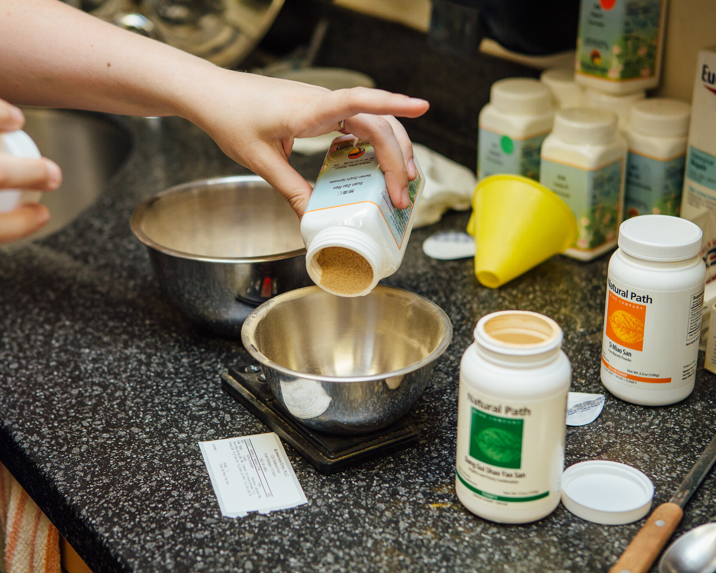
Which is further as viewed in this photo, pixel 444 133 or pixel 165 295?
pixel 444 133

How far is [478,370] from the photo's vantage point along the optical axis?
547 millimetres

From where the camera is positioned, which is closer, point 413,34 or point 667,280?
point 667,280

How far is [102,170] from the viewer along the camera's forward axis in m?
1.66

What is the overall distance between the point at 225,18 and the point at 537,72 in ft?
2.23

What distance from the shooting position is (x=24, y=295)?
1.02m

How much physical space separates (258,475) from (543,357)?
0.96ft

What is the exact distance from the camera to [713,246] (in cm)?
82

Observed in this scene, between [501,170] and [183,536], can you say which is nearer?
[183,536]

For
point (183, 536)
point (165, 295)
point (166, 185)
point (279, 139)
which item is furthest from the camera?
point (166, 185)

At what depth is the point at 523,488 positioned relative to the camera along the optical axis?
569 mm

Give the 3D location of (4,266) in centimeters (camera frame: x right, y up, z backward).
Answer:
(-54, 3, -111)

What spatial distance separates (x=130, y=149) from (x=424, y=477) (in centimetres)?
116

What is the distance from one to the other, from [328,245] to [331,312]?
19 centimetres

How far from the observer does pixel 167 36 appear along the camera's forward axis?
4.96 ft

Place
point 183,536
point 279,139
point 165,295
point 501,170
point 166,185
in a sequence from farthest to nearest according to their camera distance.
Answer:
point 166,185 > point 501,170 > point 165,295 > point 279,139 > point 183,536

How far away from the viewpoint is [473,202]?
3.41 feet

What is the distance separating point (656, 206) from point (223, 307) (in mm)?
596

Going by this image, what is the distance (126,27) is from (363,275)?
3.47 feet

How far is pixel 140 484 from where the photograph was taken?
0.67 metres

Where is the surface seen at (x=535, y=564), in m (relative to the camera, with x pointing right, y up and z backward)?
(0.14, -0.22, -0.56)

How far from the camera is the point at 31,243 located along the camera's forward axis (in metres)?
1.17

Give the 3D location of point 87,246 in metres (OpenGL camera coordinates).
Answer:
(-0.43, 0.06, -1.16)
